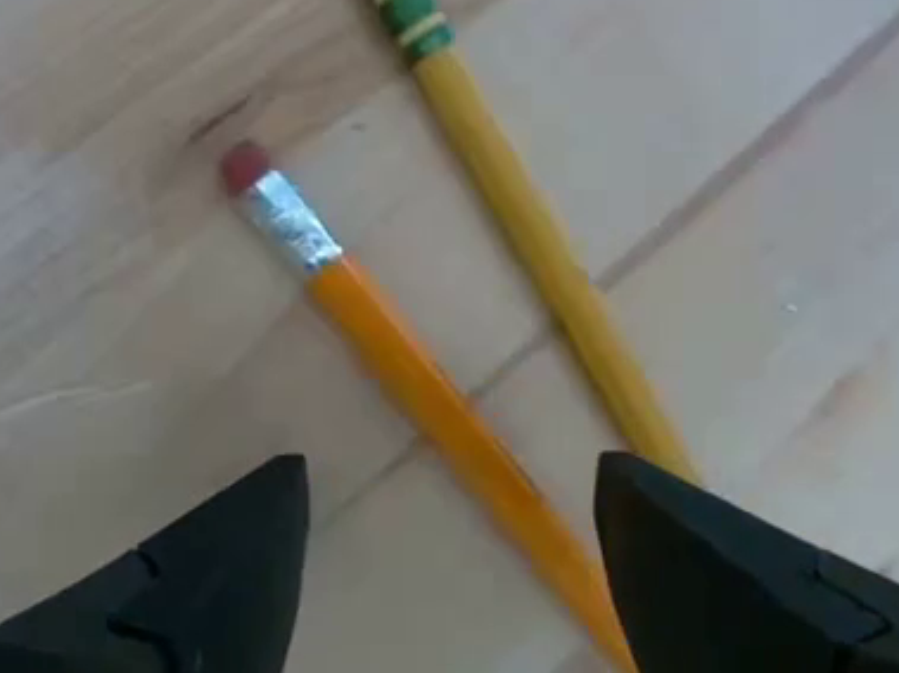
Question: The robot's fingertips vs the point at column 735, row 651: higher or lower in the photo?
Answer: In the photo, the robot's fingertips appear higher than the point at column 735, row 651.

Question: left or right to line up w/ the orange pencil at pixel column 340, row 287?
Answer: Left.

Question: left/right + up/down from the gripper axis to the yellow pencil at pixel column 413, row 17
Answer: The sideways and vertical offset from the gripper's axis to the yellow pencil at pixel column 413, row 17 is 0.006 m to the left and 0.064 m up.

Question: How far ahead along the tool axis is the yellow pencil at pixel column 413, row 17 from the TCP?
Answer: Close to 0.023 m.

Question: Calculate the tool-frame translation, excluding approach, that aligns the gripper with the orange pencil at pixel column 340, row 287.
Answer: Go 0.016 m to the left and 0.028 m up.

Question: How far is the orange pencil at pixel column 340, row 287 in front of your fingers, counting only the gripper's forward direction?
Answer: The orange pencil at pixel column 340, row 287: 0.008 m.

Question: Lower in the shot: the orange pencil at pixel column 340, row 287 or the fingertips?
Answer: In the shot, the fingertips appear lower than the orange pencil at pixel column 340, row 287.

